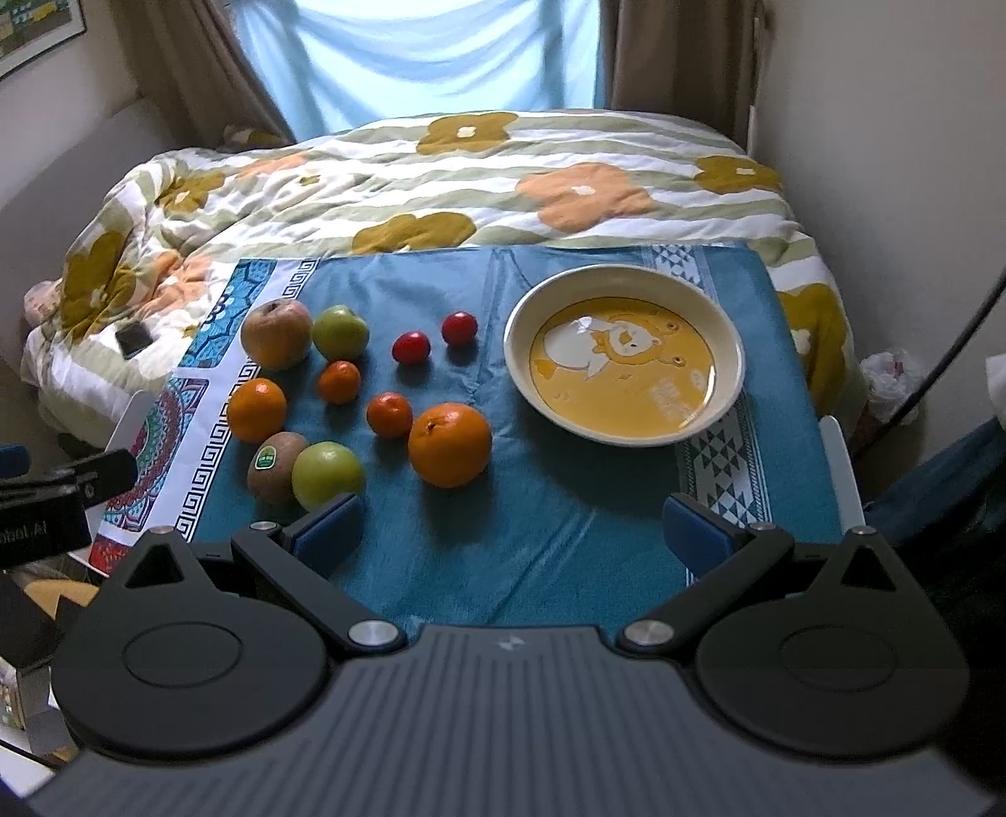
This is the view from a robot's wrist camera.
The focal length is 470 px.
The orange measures 6 cm across.
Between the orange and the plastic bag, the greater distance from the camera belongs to the plastic bag.
